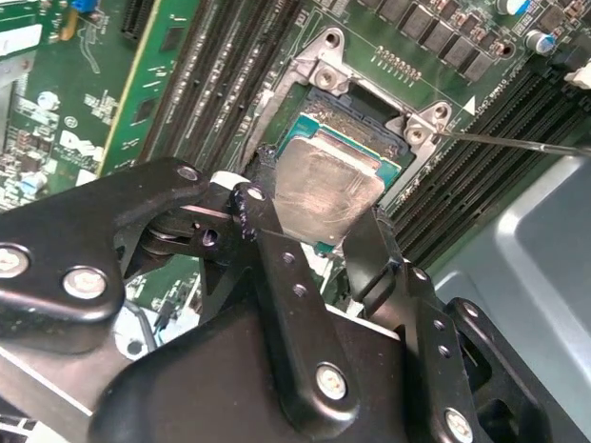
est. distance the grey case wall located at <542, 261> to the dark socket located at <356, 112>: 10.5 cm
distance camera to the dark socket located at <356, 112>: 16.0 cm
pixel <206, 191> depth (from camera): 10.7 cm
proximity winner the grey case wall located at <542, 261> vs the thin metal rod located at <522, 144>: The thin metal rod
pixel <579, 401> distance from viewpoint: 12.8 cm
